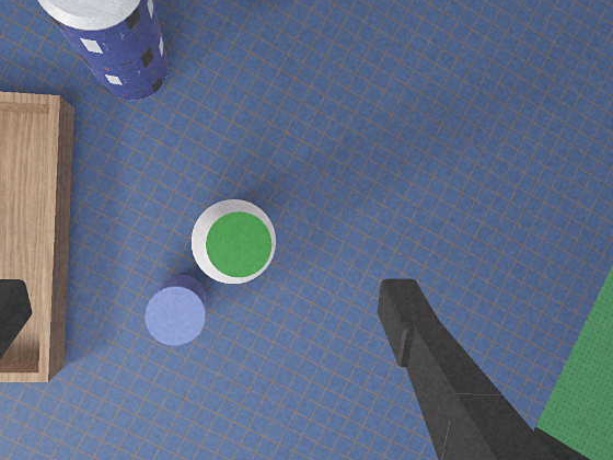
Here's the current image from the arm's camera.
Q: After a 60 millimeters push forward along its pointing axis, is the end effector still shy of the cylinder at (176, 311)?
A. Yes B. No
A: A
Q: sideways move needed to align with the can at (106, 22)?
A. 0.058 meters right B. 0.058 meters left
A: B
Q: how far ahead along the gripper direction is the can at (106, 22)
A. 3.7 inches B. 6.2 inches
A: B
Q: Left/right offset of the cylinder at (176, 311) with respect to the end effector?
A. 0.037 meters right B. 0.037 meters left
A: B
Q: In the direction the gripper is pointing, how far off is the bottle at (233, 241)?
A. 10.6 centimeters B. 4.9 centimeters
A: A
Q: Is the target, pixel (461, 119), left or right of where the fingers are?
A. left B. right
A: B
